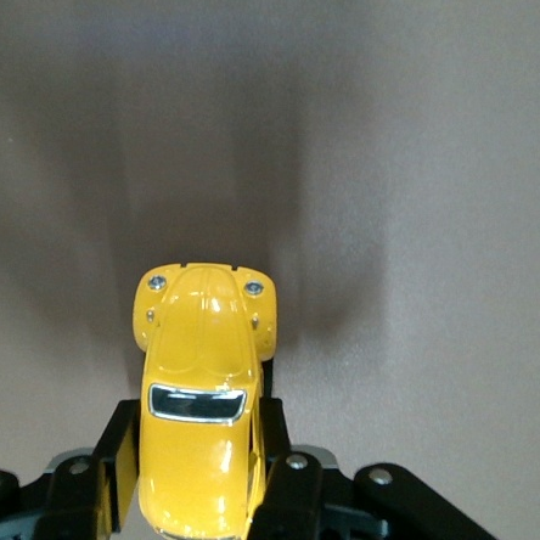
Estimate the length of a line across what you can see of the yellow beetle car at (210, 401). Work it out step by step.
Actual span ≈ 3.3 cm
Opposite edges: (142, 401), (257, 401)
Span in the image = 257 - 142 = 115 px
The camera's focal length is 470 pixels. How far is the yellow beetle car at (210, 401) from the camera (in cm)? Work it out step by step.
Depth = focal length * actual span / span in the image = 470 * 3.3 / 115 = 13.5 cm
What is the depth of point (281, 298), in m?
0.159
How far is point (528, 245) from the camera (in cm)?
14.8
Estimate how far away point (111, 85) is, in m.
0.147
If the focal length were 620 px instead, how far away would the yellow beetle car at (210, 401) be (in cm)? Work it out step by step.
Depth = focal length * actual span / span in the image = 620 * 3.3 / 115 = 17.8 cm
